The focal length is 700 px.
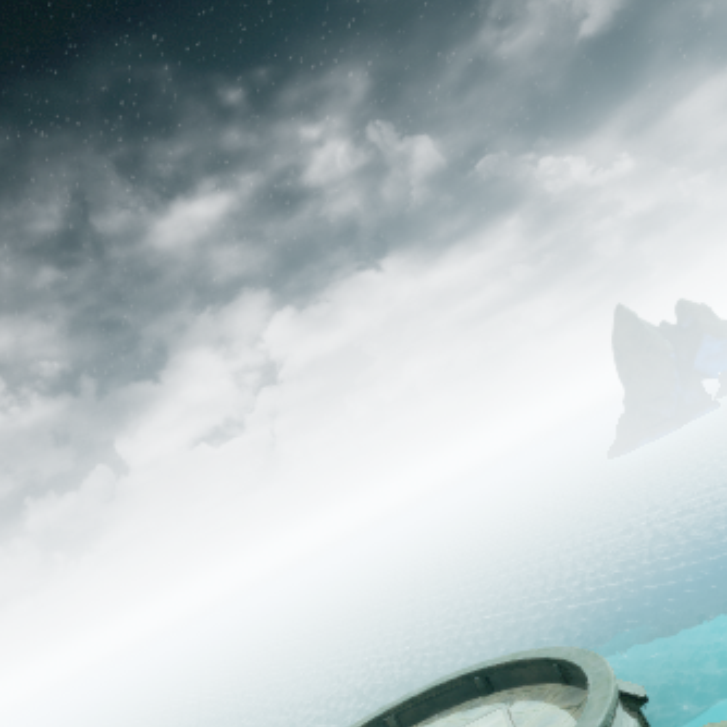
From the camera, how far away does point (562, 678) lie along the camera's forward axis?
76.9ft

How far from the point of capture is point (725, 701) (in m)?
42.1

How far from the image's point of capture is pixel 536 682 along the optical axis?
24.8 m

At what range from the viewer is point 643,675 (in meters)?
56.6

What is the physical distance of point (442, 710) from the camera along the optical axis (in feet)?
87.6

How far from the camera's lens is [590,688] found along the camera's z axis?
19.7 meters

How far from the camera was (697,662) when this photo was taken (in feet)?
173

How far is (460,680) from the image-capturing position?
26.5 metres

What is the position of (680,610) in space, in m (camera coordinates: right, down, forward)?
(34.20, 26.97, 82.02)

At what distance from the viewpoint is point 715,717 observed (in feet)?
135
